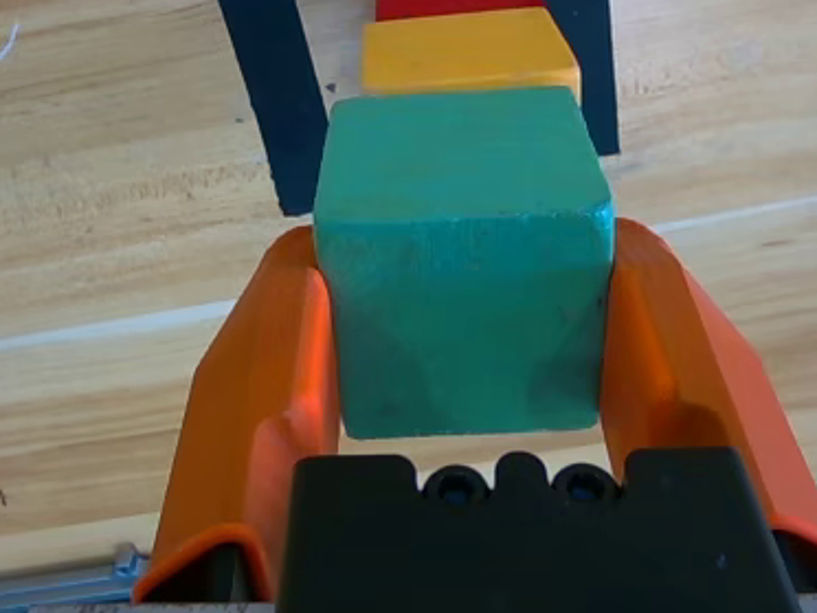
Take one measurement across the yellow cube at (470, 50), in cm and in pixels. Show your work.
Actual size ≈ 4.2 cm
Opposite edges: (365, 46), (572, 55)
Size in pixels = √((572 - 365)² + (55 - 46)²) = 207 px
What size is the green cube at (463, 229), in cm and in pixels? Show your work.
Actual size ≈ 5.8 cm
Opposite edges: (457, 92), (474, 432)
Size in pixels = √((474 - 457)² + (432 - 92)²) = 340 px
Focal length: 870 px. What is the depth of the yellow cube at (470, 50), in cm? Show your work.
Depth = focal length · actual size / size in pixels = 870 · 4.2 / 207 = 17.7 cm
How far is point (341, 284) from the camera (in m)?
0.129
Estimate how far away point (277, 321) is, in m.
0.118
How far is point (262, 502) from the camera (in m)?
0.094
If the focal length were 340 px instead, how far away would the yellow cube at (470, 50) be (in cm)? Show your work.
Depth = focal length · actual size / size in pixels = 340 · 4.2 / 207 = 6.9 cm
